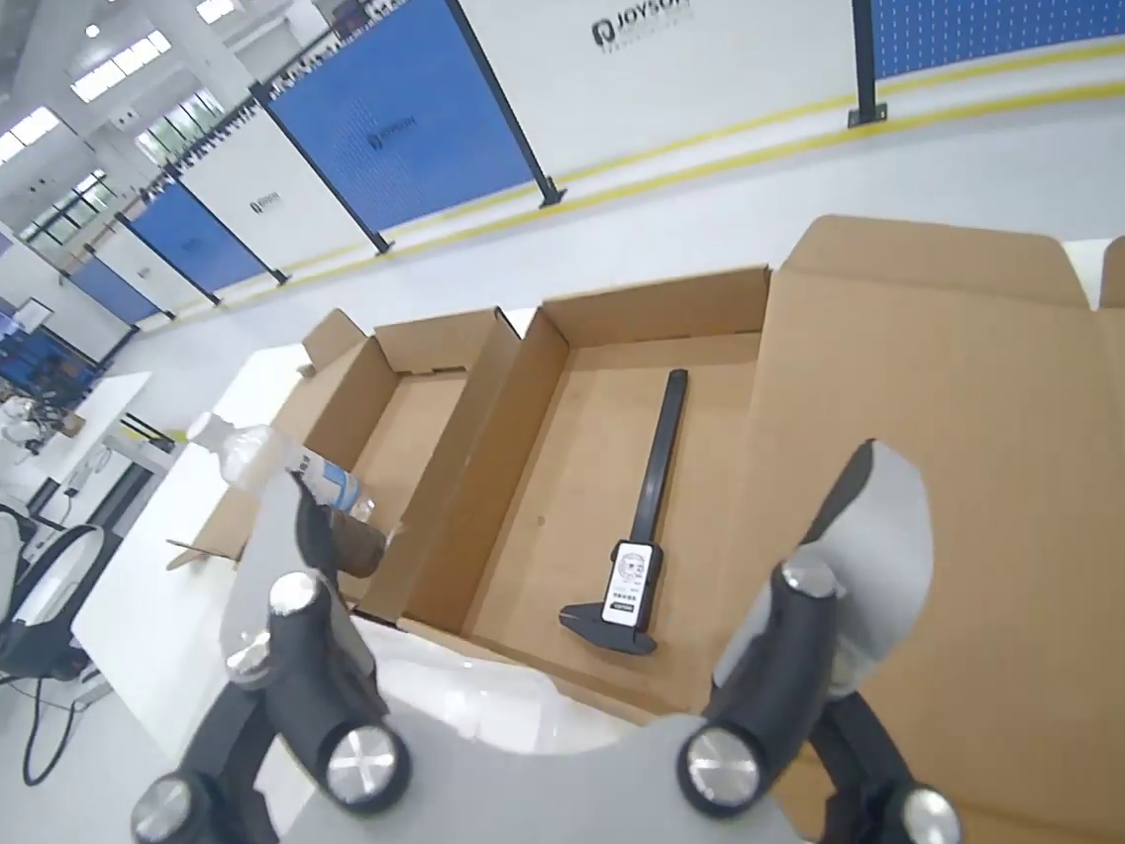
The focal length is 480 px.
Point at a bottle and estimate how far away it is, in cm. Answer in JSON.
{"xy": [252, 454], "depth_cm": 42.0}
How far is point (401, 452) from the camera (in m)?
0.55
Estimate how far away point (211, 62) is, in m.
3.71
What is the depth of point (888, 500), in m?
0.09
